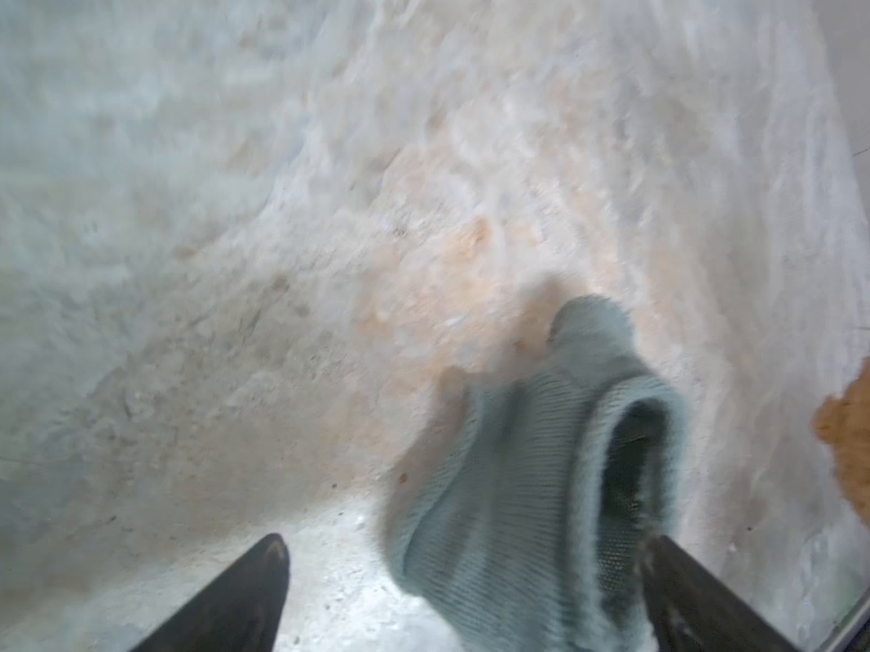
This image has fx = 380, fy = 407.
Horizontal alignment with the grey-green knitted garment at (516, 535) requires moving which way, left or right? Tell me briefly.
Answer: Right, I think.
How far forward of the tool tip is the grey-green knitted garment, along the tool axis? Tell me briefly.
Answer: 3.3 cm forward.
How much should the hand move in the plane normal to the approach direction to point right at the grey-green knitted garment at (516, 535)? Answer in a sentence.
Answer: Shift 2.2 cm right and 3.8 cm down.
